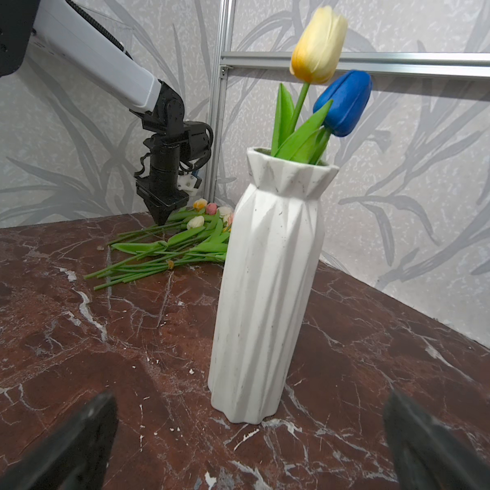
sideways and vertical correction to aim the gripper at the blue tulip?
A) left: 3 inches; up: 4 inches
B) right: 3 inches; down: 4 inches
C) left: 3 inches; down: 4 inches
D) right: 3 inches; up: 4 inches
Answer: D
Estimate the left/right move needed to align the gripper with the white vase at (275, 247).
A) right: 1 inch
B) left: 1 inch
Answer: A
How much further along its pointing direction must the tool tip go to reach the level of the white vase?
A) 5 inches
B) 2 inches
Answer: A
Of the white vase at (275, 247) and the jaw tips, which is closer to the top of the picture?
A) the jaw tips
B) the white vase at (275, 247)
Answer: B
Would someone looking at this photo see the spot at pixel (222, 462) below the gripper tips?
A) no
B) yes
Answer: B
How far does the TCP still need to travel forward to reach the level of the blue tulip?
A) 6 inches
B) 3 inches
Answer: A
